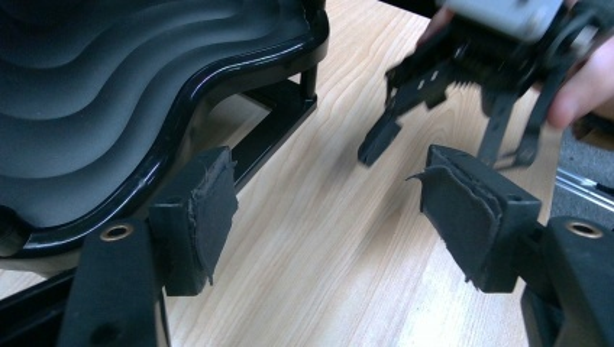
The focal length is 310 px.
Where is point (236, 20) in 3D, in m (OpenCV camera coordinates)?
(-0.052, -0.114, 0.235)

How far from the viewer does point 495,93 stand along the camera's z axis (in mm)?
193

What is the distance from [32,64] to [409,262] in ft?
0.898

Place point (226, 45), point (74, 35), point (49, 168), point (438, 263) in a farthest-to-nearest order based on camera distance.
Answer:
point (438, 263)
point (226, 45)
point (74, 35)
point (49, 168)

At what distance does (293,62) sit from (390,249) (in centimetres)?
16.4

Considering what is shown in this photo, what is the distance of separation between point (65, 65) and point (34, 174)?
65 millimetres

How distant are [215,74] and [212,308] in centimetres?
16.0

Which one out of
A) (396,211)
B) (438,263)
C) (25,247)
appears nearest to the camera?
(25,247)

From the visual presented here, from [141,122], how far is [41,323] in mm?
139

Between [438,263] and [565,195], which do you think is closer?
[438,263]

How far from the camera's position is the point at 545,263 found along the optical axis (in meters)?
0.064

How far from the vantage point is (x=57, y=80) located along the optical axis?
0.168m

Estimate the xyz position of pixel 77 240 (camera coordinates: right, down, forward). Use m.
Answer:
(-0.101, 0.030, 0.137)

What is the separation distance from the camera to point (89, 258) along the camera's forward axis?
6.3 centimetres

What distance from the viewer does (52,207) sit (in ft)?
0.475

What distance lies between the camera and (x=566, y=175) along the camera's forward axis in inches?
43.71

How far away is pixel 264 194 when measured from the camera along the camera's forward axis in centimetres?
27.6

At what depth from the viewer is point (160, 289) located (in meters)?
0.061

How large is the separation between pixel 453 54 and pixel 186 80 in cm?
17.7

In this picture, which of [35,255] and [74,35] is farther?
[74,35]

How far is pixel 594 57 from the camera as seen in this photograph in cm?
17.5

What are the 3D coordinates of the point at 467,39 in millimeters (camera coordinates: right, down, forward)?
(104, -86, 201)

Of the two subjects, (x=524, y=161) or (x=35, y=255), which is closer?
(x=35, y=255)
